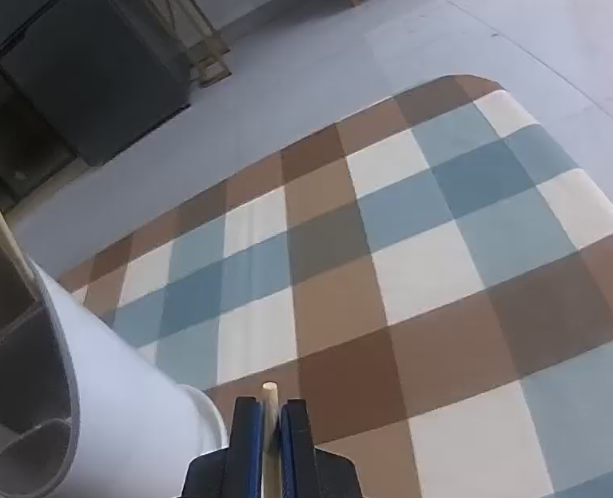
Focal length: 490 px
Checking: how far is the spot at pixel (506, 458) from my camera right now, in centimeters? 21.1
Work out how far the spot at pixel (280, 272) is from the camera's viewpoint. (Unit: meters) 0.377
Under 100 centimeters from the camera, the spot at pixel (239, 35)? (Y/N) N
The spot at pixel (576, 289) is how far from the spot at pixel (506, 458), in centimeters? 10.4
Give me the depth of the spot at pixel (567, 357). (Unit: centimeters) 22.9
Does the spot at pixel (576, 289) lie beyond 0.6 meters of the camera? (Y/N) N
